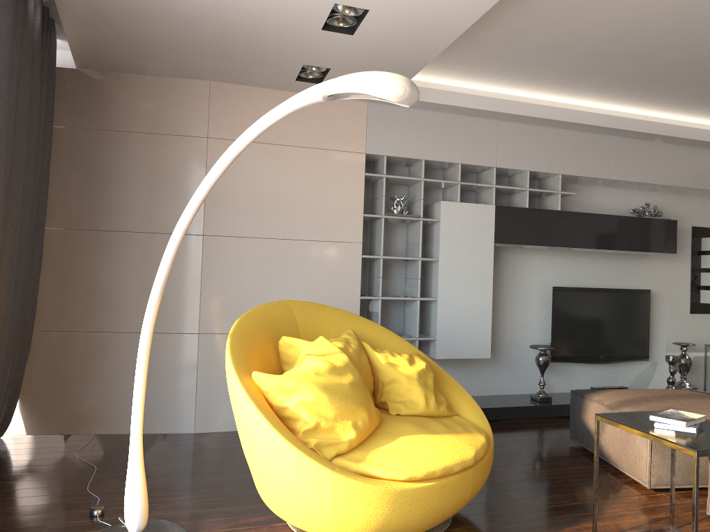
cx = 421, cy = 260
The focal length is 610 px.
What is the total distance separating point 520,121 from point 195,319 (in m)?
3.04

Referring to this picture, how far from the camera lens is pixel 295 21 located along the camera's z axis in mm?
3271

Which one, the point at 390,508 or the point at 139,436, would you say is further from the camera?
the point at 139,436

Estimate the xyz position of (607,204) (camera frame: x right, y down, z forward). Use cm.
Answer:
(181, -54, 596)

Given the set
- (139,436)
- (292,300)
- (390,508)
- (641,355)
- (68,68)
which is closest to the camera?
(390,508)

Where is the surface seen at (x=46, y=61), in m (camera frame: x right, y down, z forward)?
(-2.25, -1.18, 3.64)

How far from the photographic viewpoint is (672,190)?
19.9 ft

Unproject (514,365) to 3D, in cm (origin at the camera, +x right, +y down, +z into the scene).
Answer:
(84, 97, 558)

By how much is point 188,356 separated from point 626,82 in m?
3.80

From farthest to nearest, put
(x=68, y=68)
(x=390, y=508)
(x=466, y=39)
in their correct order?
(x=68, y=68), (x=466, y=39), (x=390, y=508)

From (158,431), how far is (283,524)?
6.17 feet

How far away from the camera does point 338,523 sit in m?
2.27

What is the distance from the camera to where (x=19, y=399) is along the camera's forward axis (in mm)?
4078

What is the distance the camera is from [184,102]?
4.31 meters

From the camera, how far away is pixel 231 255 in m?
4.38

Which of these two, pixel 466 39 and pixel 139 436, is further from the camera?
pixel 466 39

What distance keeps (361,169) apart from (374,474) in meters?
2.82

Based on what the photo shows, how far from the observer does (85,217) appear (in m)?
4.18

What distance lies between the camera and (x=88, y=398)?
416 cm

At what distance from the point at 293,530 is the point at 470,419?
42.3 inches

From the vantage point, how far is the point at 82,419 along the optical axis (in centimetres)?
414

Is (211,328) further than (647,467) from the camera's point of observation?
Yes

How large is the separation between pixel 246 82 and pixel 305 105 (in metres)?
2.59
